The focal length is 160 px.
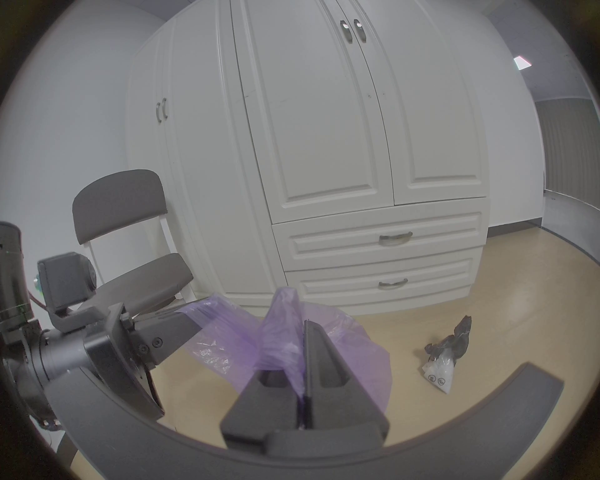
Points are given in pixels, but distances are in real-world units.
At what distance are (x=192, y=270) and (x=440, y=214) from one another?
106.4 centimetres

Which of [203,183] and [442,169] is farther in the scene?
[203,183]

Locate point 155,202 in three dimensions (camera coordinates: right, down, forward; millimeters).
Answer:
(-542, -141, 475)

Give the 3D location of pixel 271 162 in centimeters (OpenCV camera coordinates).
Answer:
(-8.6, -24.3, 47.0)

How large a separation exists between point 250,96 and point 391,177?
1.668ft

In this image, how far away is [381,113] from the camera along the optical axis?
0.361 m

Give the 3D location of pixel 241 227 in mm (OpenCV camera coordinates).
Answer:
(-212, -47, 573)

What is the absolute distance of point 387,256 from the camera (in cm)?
50.4

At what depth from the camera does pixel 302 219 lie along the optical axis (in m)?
0.519

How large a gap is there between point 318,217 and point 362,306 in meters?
0.409

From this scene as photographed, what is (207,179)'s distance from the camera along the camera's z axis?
530 millimetres

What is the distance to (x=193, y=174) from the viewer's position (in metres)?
0.530

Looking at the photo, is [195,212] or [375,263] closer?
[375,263]

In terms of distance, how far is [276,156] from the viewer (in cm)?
46.2

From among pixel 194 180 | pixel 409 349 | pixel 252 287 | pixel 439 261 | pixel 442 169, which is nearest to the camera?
pixel 442 169

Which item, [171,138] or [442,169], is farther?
[171,138]

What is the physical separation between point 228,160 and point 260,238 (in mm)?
296

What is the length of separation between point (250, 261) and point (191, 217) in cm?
32.1

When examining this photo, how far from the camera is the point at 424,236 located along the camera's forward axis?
452mm

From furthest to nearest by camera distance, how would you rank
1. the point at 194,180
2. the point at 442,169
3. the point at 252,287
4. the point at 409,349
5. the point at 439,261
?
the point at 252,287 > the point at 194,180 > the point at 439,261 > the point at 409,349 > the point at 442,169

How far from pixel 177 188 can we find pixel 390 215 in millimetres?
821

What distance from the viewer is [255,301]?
70.1 cm

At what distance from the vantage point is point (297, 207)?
507 mm
